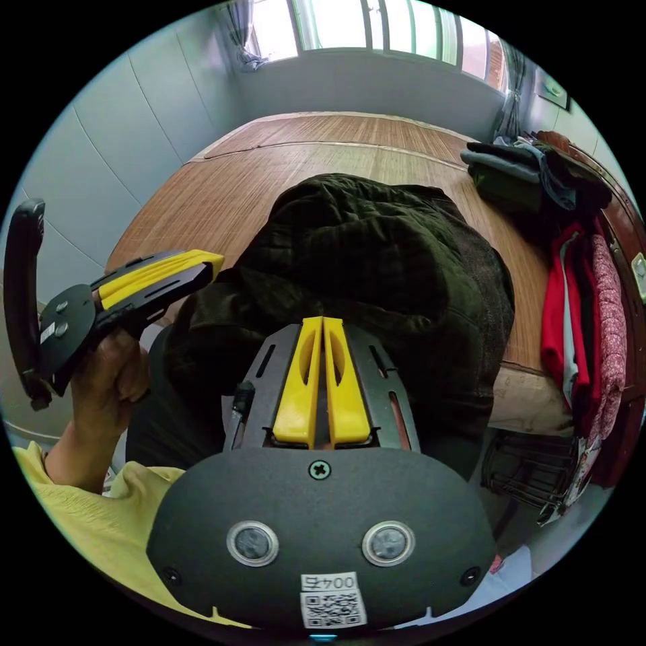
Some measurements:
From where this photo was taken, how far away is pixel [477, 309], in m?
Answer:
0.184 m
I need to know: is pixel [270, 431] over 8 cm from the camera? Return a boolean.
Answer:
false
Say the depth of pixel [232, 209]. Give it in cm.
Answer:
38.4 cm
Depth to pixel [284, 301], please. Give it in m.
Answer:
0.229 m
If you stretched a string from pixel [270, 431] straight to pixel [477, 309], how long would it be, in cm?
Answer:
25.0 cm
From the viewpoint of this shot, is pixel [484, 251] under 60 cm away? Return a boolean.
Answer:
true
